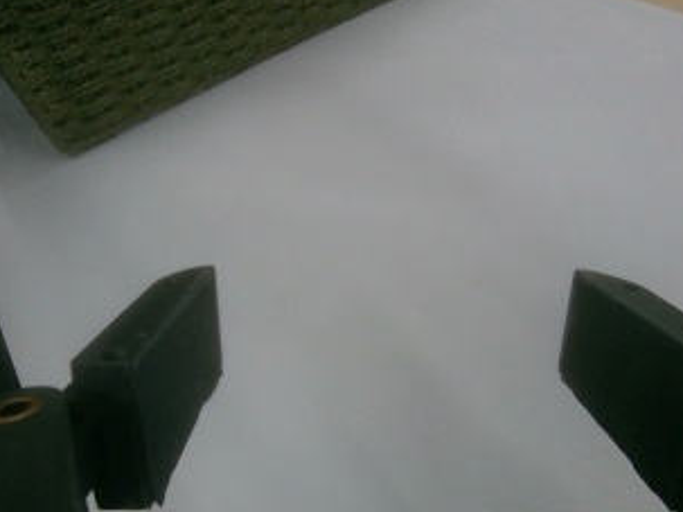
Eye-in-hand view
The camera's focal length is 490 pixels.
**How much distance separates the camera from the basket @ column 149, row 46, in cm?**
33.0

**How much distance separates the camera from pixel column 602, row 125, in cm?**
29.9

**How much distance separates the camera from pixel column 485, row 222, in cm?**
25.9

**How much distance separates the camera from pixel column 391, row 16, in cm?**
42.1

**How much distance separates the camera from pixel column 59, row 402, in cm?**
6.5

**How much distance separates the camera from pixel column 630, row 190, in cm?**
26.3

